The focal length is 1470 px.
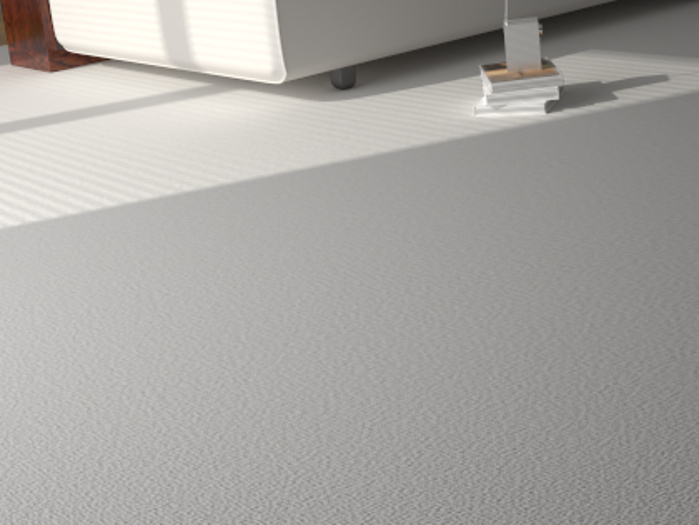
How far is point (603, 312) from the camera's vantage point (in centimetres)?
251

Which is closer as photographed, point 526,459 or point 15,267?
point 526,459

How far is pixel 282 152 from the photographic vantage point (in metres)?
3.87

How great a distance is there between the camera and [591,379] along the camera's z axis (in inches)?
88.7

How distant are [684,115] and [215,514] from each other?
7.19ft

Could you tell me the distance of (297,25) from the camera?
4.32 metres

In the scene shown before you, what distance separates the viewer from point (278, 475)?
80.0 inches

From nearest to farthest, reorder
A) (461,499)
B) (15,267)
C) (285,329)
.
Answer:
(461,499) < (285,329) < (15,267)

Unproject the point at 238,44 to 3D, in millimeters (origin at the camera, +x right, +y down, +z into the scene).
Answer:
(-335, -663, 4450)

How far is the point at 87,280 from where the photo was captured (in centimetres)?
297

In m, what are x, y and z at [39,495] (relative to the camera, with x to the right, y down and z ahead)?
(-0.43, 0.33, 2.03)

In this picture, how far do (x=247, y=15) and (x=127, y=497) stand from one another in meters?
2.58

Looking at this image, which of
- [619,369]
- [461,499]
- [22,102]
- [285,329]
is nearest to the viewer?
[461,499]

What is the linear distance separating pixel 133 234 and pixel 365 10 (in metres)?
1.48

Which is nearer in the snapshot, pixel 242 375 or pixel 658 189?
pixel 242 375

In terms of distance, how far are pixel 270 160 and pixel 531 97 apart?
72cm

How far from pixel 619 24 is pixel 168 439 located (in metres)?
3.34

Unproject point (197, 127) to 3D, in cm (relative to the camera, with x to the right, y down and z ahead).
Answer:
(-45, -40, 430)

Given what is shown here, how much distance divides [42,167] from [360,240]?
4.36 feet

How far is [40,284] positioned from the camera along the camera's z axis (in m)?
2.98

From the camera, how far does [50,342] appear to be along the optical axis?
2.63 meters

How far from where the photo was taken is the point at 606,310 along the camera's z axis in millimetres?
2519
